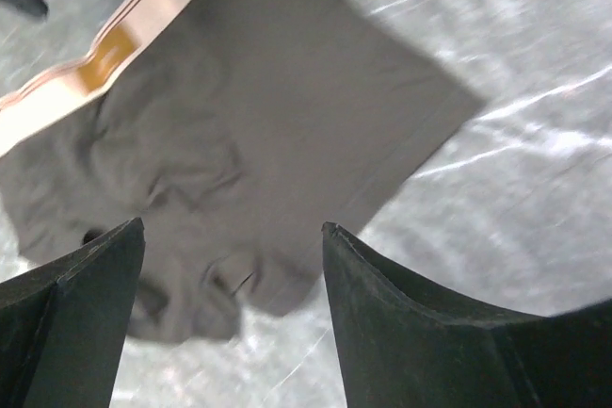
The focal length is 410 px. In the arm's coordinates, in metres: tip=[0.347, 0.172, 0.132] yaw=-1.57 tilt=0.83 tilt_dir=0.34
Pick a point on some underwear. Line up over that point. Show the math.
Underwear: at (245, 118)
Going straight down, the gripper lands at: (301, 191)
Offset right in the picture ≈ -0.039 m
Offset up in the picture ≈ 0.046 m
Picture right, in the arm's axes = (cos(yaw), sin(yaw)) = (cos(-1.57), sin(-1.57)) = (0.001, -1.000)
Picture up, in the arm's axes = (-sin(yaw), cos(yaw)) = (1.000, 0.001)
Move = offset right · picture right + offset up · picture up = -0.039 · (0.001, -1.000) + 0.046 · (1.000, 0.001) = (0.046, 0.039) m
Goal = tip + move = (0.347, 0.172) + (0.046, 0.039) = (0.393, 0.211) m
Distance to move = √(0.046² + 0.039²) = 0.060 m
Lined up before moving (within 0.02 m)? 0.060 ≥ 0.02, so no
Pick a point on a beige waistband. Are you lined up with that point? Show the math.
Beige waistband: at (75, 80)
Going straight down, the gripper lands at: (301, 191)
Offset right in the picture ≈ -0.166 m
Offset up in the picture ≈ 0.075 m
Picture right, in the arm's axes = (cos(yaw), sin(yaw)) = (cos(-1.57), sin(-1.57)) = (0.001, -1.000)
Picture up, in the arm's axes = (-sin(yaw), cos(yaw)) = (1.000, 0.001)
Move = offset right · picture right + offset up · picture up = -0.166 · (0.001, -1.000) + 0.075 · (1.000, 0.001) = (0.075, 0.166) m
Goal = tip + move = (0.347, 0.172) + (0.075, 0.166) = (0.422, 0.338) m
Distance to move = √(0.075² + 0.166²) = 0.182 m
Lined up (within 0.02 m)? 0.182 ≥ 0.02, so no
